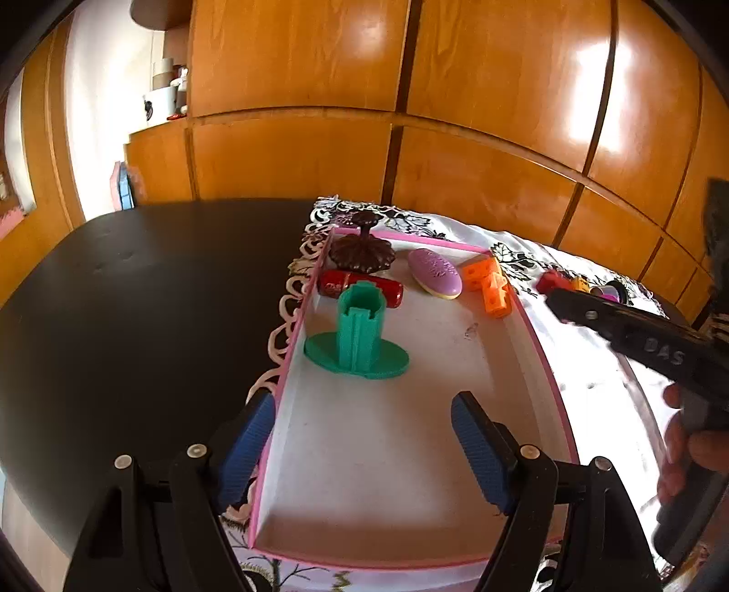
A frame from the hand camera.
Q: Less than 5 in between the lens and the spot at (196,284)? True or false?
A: False.
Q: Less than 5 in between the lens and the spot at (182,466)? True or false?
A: True.
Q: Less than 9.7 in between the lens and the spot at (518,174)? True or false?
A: False.
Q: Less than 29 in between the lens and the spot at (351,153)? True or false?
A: True.
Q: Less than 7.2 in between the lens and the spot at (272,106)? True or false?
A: False.
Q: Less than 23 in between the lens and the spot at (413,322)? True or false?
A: True.
